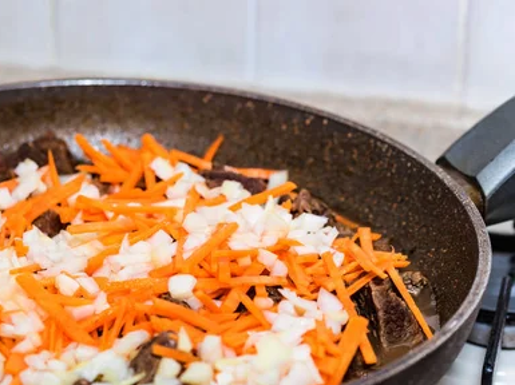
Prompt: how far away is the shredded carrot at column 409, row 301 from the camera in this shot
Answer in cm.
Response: Roughly 59.0 cm.

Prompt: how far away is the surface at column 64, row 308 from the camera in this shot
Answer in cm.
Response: Roughly 56.1 cm.

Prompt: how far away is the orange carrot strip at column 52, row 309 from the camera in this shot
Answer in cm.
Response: Roughly 55.6 cm.

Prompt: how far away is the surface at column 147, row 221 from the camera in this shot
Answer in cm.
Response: Roughly 62.4 cm.

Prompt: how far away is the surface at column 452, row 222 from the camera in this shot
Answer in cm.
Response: Roughly 61.0 cm.

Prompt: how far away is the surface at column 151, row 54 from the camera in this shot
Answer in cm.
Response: Roughly 85.9 cm.

